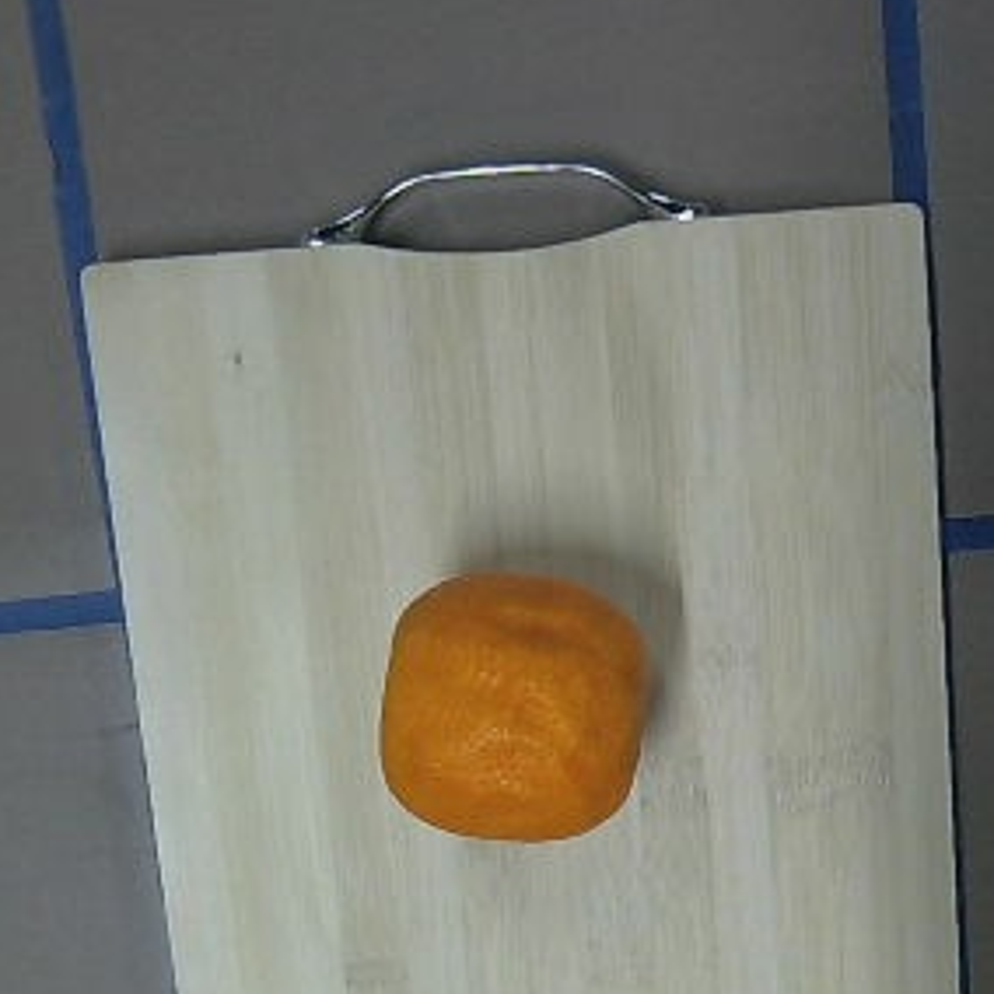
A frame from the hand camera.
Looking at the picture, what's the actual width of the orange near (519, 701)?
6.9 cm.
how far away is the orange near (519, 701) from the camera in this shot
41.9 cm.
